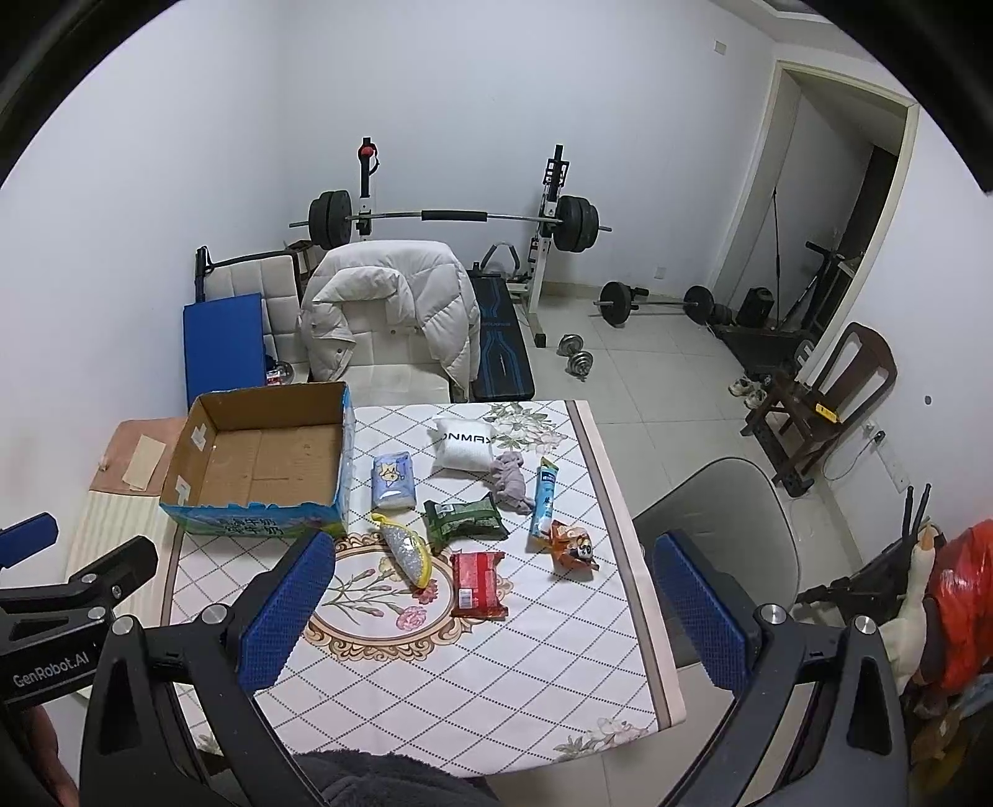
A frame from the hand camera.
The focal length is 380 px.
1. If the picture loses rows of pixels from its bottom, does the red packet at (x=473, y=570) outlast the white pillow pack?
no
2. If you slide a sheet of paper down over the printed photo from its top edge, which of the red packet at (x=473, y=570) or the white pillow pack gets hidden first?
the white pillow pack
